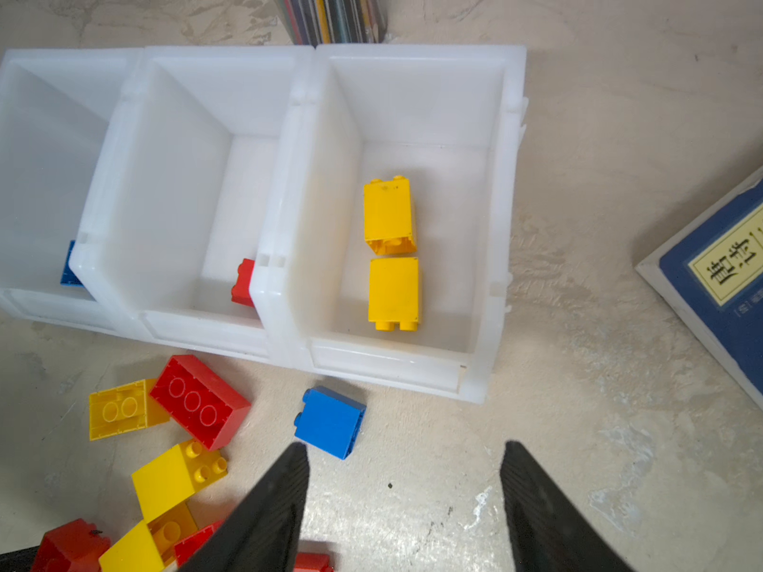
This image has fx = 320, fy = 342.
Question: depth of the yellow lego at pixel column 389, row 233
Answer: About 8.2 inches.

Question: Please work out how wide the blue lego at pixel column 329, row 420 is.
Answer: About 1.6 inches.

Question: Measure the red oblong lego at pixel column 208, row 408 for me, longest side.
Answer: About 2.7 inches.

